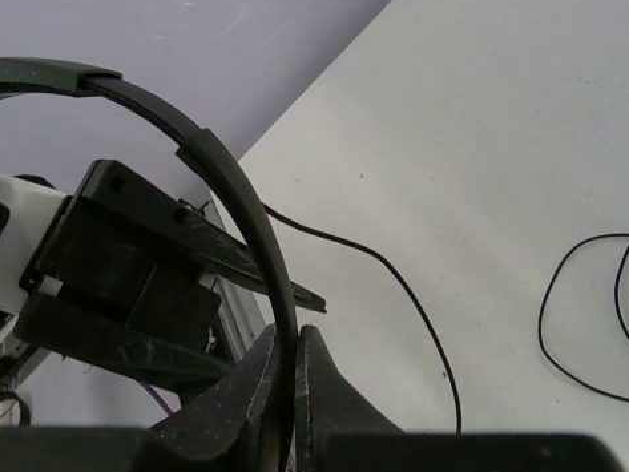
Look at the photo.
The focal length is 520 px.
Operator: the point at (498, 318) further from lens than the point at (291, 345)
Robot: Yes.
Operator: the point at (373, 218) further from lens than the point at (391, 83)
Robot: No.
Operator: the point at (362, 118) further from lens than the point at (148, 129)
Robot: No.
Operator: The point at (311, 216) to the point at (362, 118), how far? No need to be exact.
Robot: Around 15 cm.
Operator: Estimate the camera's range to the point at (311, 216). No need to be exact.
Robot: Around 69 cm.
Operator: Distance of the point at (391, 83) relative to the point at (373, 218)? No need to be exact.
Robot: Around 22 cm.
